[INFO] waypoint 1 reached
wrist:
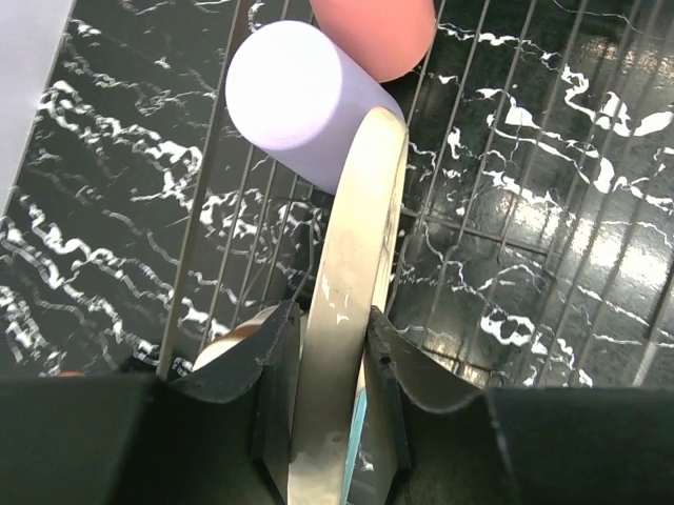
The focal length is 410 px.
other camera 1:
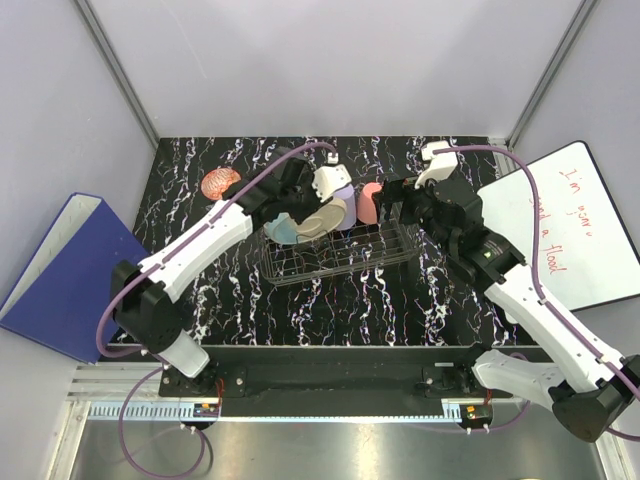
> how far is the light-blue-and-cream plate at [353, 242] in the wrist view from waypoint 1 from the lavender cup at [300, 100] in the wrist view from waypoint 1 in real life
~3.7 inches
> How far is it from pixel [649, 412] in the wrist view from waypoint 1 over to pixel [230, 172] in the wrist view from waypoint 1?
~14.8 inches
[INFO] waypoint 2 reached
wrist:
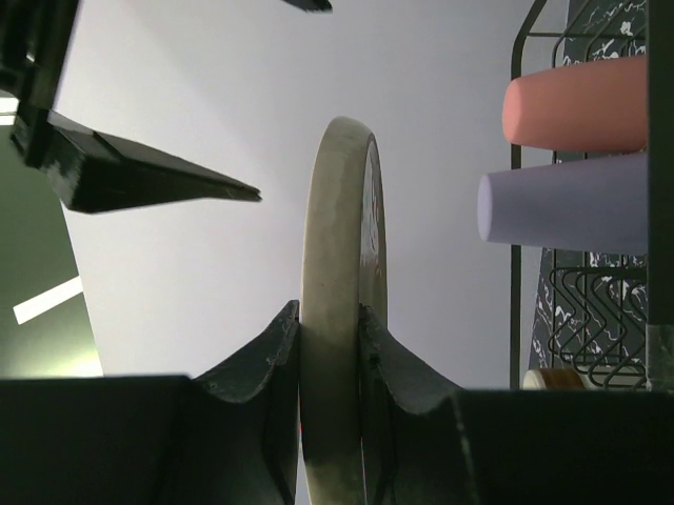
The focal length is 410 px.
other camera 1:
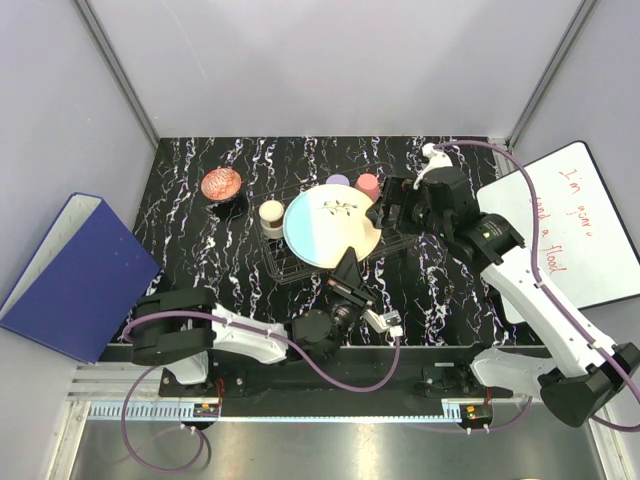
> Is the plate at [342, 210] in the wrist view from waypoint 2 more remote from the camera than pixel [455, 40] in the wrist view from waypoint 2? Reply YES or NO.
NO
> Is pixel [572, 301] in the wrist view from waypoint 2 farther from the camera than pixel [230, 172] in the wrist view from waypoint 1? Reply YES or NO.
YES
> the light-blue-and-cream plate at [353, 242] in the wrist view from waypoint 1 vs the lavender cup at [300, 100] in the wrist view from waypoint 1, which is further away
the lavender cup
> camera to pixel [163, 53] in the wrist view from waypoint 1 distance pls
~15.3 inches
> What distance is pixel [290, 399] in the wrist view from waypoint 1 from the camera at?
~4.2 inches
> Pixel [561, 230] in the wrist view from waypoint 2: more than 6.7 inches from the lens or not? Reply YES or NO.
YES
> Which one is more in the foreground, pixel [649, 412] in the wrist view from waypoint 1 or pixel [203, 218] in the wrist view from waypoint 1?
pixel [649, 412] in the wrist view from waypoint 1
